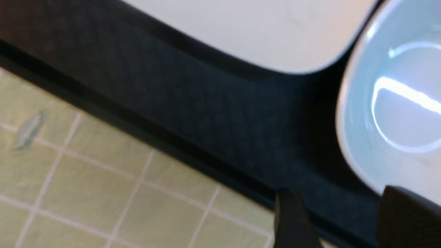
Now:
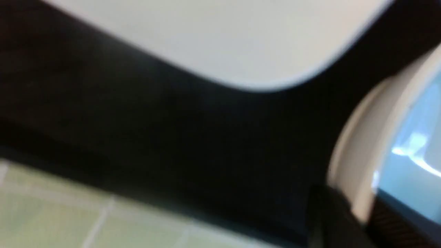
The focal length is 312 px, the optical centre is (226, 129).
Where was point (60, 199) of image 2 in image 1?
[178, 194]
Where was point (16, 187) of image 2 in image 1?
[152, 183]
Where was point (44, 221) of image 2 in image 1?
[165, 214]
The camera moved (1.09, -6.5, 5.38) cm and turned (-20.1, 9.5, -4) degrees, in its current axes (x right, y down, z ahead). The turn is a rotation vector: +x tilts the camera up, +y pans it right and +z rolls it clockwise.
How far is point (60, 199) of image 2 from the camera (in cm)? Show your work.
Match in image 1: (178, 194)
Lens distortion: small
Corrected for the turn = (178, 194) rotated by (20.1, -9.5, 4) degrees = (123, 78)
Shift in y = 78 - 199 = -121 px
Pixels from centre = 78 - 129 = -51 px
Depth = (focal length × move down - pixels from centre × move ahead) / shift = (312 × (-6.5) - (-51) × 5.38) / (-121) = (-2028 - (-274.38)) / (-121) = -1753.62 / (-121) = 14.5 cm
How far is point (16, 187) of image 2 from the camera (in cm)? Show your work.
Match in image 1: (152, 183)
Lens distortion: small
Corrected for the turn = (152, 183) rotated by (20.1, -9.5, 4) degrees = (94, 65)
Shift in y = 65 - 187 = -122 px
Pixels from centre = 65 - 129 = -64 px
Depth = (focal length × move down - pixels from centre × move ahead) / shift = (312 × (-6.5) - (-64) × 5.38) / (-122) = (-2028 - (-344.32)) / (-122) = -1683.68 / (-122) = 13.8 cm
